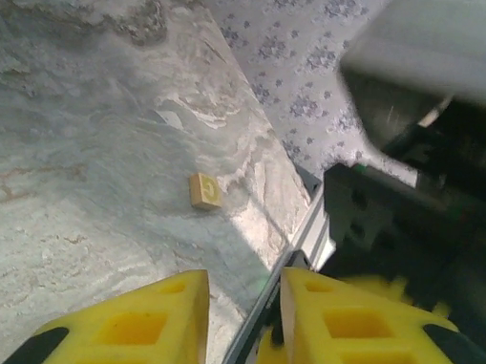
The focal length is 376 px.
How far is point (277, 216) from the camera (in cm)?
48.3
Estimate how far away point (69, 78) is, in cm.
29.8
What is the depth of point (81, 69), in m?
0.312
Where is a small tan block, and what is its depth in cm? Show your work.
Location: (206, 190)
Opposite edges: (205, 174), (205, 208)
Size in pixels = 208 − 174 = 34 px
True size ≈ 3.3 cm
Distance = focal length × true size ÷ size in pixels = 376 × 3.3 ÷ 34 = 36.5 cm
